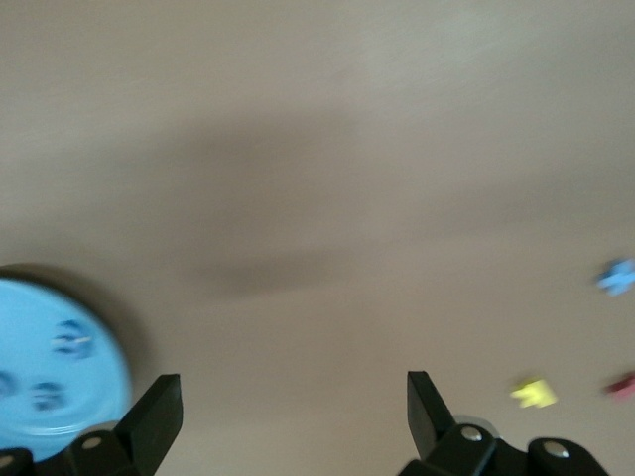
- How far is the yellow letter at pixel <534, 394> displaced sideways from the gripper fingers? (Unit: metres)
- Right 0.218 metres
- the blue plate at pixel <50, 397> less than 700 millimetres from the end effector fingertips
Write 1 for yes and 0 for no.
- 1
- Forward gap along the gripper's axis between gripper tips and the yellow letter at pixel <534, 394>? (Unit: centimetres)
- 18.6 centimetres
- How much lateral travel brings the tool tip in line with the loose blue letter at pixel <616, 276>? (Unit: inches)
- Right 10.3 inches
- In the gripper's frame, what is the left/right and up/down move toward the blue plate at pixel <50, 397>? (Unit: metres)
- Left 0.244 metres, down 0.113 metres
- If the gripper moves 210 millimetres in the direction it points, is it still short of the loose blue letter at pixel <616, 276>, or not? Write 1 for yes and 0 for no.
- 0
